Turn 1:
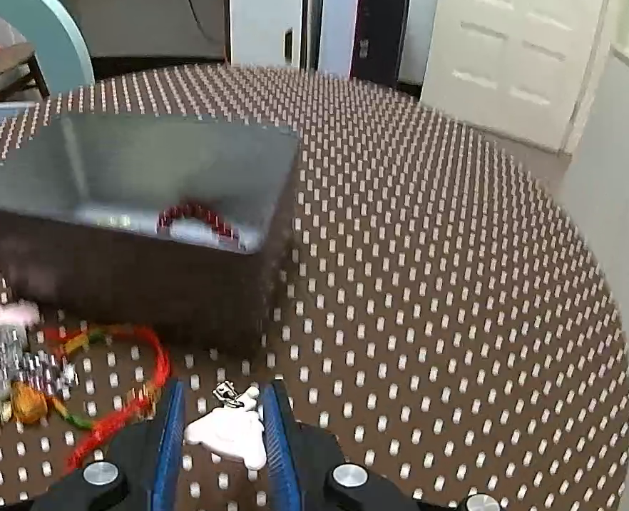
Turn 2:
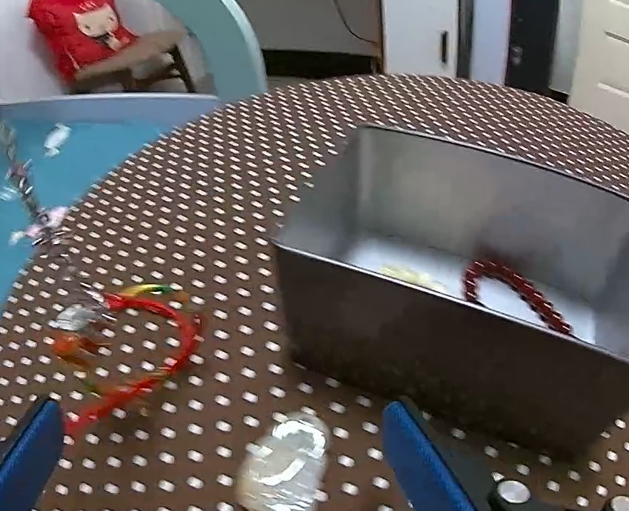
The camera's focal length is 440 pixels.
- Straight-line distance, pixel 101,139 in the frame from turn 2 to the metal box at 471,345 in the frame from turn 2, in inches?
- Approx. 39.3 inches.
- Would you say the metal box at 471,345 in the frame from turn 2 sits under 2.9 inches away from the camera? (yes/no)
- No.
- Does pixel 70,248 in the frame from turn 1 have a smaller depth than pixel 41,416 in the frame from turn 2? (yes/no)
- No.
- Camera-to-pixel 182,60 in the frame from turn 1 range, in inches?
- Approx. 84.2 inches.
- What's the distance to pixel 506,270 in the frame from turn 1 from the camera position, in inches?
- Approx. 10.4 inches.
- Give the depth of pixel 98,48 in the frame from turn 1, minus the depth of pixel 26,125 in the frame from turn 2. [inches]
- 41.4 inches.
